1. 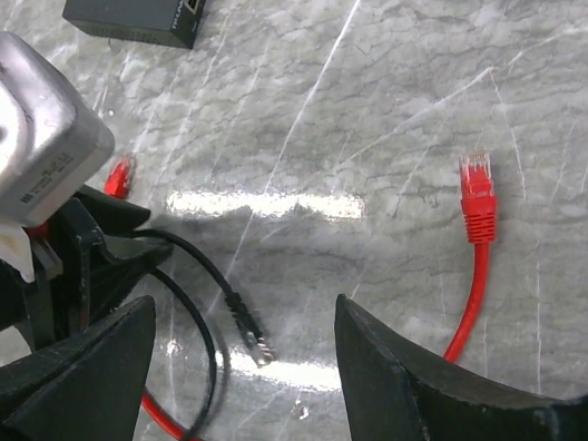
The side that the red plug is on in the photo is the right.
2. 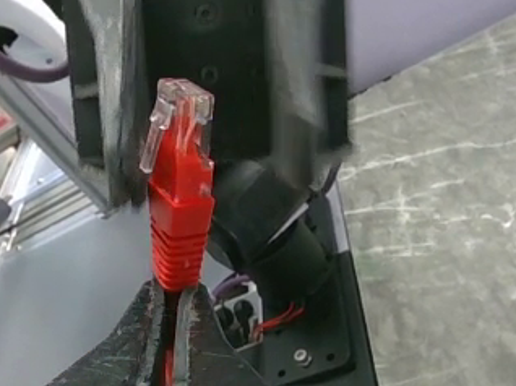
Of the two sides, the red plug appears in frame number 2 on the left.
